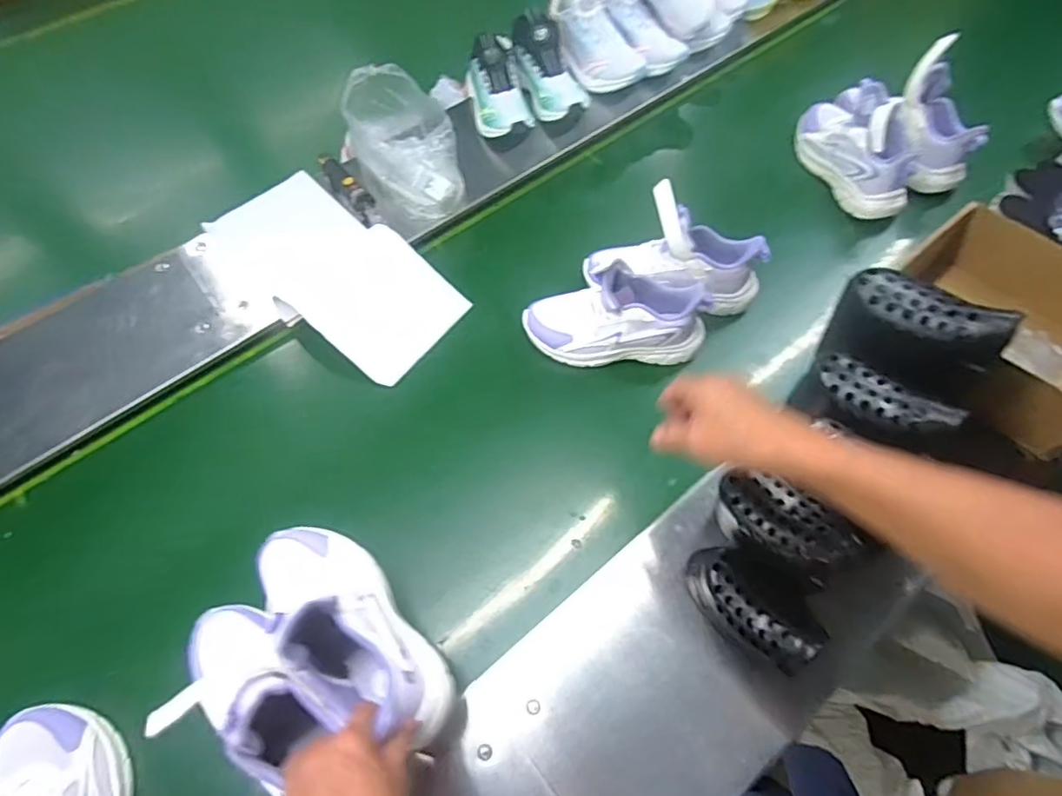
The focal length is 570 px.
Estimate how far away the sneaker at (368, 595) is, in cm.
52.2
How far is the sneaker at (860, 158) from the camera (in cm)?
92.1
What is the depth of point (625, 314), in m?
0.72
